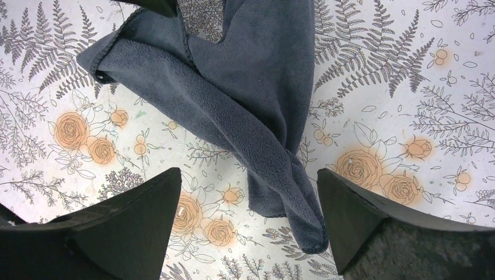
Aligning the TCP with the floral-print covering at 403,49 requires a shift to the right.
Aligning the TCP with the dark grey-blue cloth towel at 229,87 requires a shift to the left.
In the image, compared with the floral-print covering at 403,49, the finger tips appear lower.
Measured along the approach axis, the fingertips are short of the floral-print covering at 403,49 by 12 cm.
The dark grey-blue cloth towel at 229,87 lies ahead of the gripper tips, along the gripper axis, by 8 cm.
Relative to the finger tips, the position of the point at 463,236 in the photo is lower.
